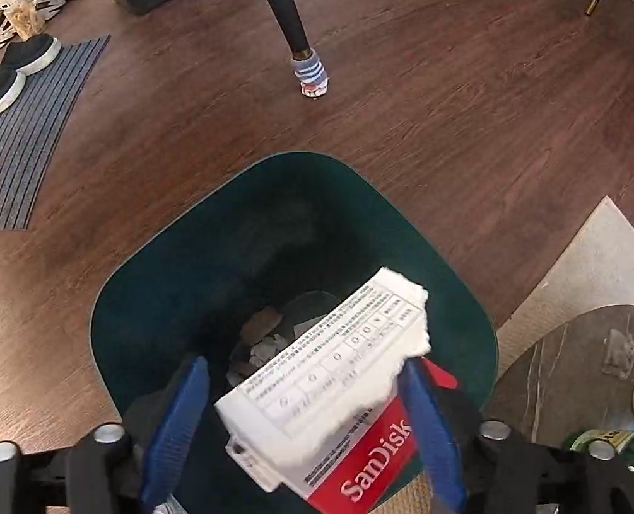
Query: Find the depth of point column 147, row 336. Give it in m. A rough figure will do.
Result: 0.29 metres
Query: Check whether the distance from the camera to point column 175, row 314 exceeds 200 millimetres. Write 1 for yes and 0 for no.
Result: 1
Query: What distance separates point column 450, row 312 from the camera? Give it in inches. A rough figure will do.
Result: 10 inches
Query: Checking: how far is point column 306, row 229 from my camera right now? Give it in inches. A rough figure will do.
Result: 14 inches
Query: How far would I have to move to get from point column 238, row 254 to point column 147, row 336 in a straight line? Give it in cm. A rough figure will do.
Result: 10 centimetres
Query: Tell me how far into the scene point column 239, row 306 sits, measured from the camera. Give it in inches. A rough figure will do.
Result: 16 inches
